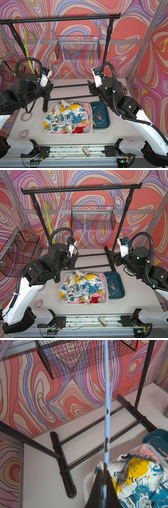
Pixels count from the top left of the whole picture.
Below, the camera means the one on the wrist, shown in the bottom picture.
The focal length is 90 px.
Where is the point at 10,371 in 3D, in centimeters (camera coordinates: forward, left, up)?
(47.4, 31.0, 21.6)

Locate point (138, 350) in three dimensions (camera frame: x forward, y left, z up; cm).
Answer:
(53.9, -34.8, 44.4)

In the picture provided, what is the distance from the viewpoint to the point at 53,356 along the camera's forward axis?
1.550 feet

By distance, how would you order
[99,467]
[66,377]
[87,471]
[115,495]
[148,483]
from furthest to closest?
[66,377] > [87,471] > [99,467] > [148,483] > [115,495]

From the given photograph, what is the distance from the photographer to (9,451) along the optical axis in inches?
27.02

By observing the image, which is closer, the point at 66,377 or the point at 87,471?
the point at 87,471

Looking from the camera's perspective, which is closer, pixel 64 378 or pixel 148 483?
pixel 148 483

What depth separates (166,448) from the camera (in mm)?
434

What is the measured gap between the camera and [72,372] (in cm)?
54.2

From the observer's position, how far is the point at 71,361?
19.79 inches

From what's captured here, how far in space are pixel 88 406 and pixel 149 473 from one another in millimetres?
568

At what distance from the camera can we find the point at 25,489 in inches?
22.27

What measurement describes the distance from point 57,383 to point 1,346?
225 mm

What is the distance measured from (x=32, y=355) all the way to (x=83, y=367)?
0.234m

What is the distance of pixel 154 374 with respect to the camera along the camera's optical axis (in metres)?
0.695

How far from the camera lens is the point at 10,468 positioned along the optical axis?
637 millimetres

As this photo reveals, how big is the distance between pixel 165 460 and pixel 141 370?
0.608m

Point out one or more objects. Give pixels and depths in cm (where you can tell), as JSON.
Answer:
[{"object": "print shorts", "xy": [138, 479], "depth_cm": 28.3}, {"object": "white basket", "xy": [87, 481], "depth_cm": 39.9}, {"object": "blue hanger", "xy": [107, 421]}, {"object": "blue tray", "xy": [163, 438], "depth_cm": 45.2}, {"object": "table", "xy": [42, 471], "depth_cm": 59.0}]
